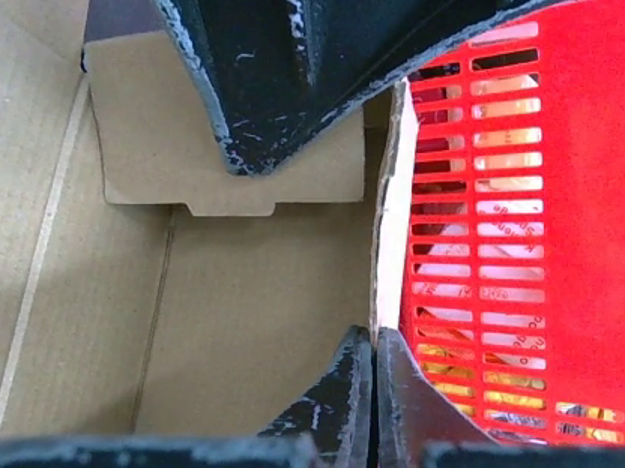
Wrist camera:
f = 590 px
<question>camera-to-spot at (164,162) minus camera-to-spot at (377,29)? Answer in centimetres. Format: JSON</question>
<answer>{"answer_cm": 5.9}</answer>
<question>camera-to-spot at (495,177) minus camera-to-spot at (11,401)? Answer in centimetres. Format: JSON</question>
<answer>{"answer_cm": 20.8}</answer>
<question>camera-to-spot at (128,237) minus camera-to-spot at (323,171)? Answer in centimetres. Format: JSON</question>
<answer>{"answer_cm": 4.0}</answer>
